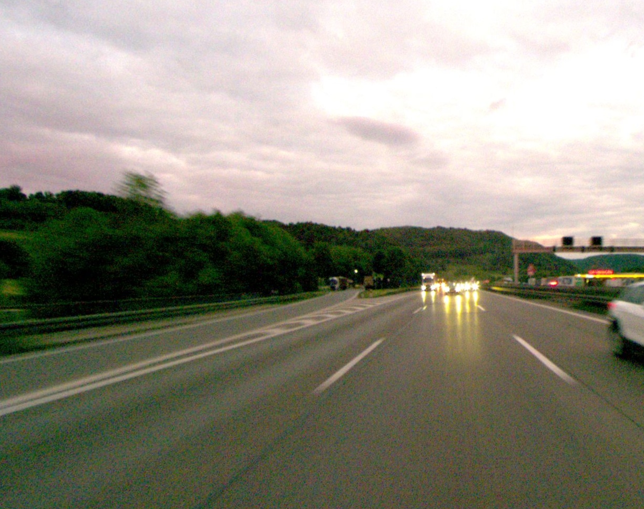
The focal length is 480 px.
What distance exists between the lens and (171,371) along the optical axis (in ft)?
36.0

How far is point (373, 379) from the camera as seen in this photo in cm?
847

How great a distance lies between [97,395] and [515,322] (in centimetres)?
1355

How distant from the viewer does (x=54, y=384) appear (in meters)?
10.3

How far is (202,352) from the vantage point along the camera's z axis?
13758 millimetres

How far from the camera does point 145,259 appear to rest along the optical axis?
46327 mm

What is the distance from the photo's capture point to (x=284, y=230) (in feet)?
264

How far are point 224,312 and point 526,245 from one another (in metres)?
41.1

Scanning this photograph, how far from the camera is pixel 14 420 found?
7570 mm

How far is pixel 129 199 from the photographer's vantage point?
202ft

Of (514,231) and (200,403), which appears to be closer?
(200,403)

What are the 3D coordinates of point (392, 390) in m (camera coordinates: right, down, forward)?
(1.13, 2.14, 7.44)

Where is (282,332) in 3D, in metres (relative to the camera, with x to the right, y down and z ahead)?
(-1.29, 2.92, 18.70)

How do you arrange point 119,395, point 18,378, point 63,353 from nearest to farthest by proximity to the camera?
point 119,395 < point 18,378 < point 63,353

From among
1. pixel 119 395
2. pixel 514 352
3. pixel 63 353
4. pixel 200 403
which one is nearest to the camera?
pixel 200 403

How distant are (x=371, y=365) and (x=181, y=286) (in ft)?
120

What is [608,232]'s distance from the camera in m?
54.4

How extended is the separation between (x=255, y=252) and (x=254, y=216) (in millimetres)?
9051

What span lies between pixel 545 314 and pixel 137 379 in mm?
16866

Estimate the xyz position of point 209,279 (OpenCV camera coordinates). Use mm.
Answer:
(-8906, 2291, 44982)

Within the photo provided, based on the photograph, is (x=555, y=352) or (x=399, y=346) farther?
(x=399, y=346)

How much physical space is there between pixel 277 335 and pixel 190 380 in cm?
779

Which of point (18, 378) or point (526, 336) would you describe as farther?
point (526, 336)
